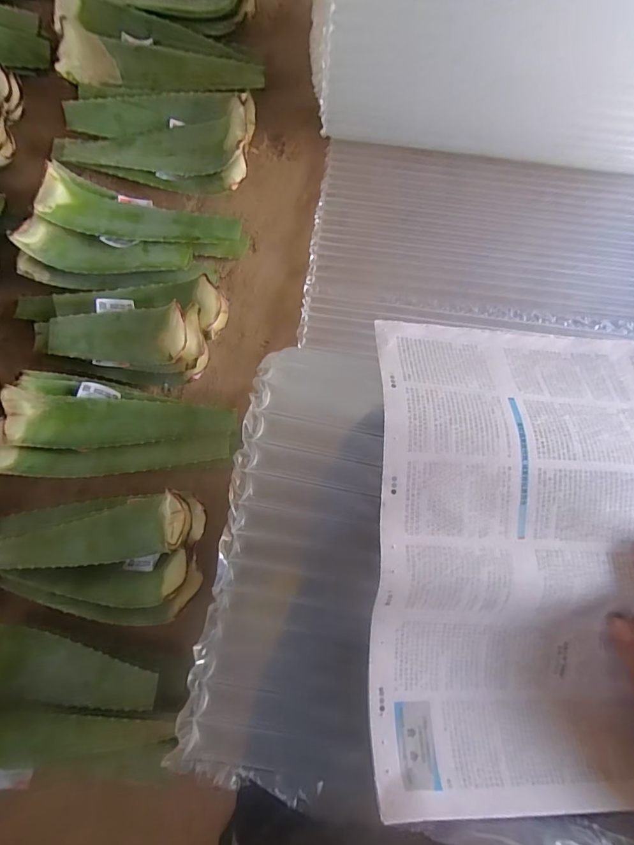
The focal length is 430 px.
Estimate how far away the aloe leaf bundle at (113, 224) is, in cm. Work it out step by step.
Opposite edges: (37, 192), (240, 256)
Real size ~ 43.3 cm
Size in pixels = sqrt((240 - 37)**2 + (256 - 192)**2) = 213 px
Distance = focal length * real size / size in pixels = 430 * 43.3 / 213 = 87.4 cm
